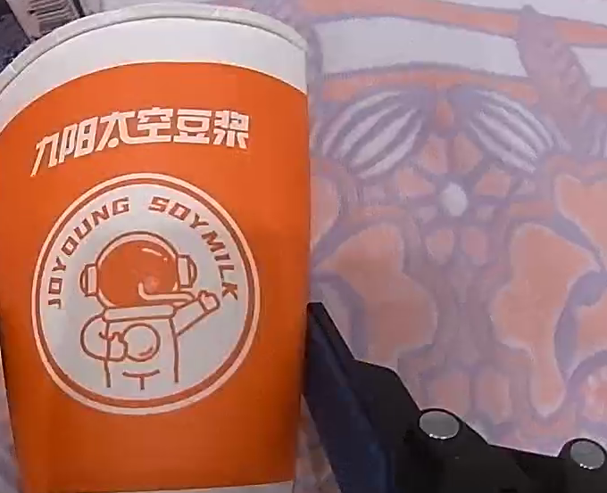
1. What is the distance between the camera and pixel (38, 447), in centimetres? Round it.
About 9 centimetres.
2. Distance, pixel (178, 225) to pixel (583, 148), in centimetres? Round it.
About 14 centimetres.
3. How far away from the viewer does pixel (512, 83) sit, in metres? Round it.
About 0.17 metres.
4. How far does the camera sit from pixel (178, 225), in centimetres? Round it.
About 10 centimetres.
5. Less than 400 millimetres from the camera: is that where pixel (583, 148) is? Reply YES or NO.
YES.
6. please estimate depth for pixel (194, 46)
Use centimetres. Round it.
About 10 centimetres.
